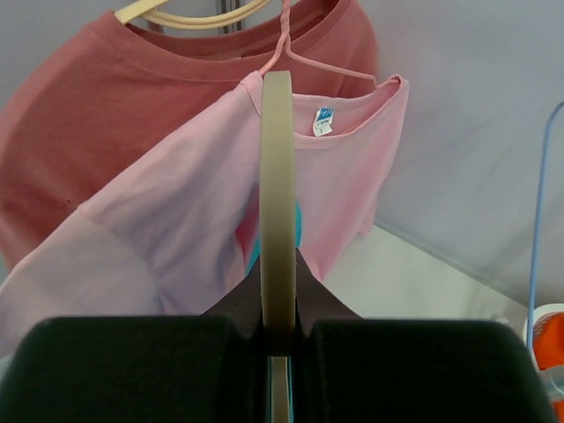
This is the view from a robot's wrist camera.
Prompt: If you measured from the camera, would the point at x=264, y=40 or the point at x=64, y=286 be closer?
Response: the point at x=64, y=286

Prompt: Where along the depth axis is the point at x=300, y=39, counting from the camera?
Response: about 0.331 metres

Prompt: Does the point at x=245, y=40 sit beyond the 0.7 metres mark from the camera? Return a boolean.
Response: false

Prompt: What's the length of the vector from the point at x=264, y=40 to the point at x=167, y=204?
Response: about 0.196 metres

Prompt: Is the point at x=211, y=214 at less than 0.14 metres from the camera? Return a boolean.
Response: false

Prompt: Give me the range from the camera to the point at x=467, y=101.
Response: about 0.423 metres

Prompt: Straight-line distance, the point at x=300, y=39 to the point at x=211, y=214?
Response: about 0.192 metres

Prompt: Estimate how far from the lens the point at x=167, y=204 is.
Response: about 0.242 metres

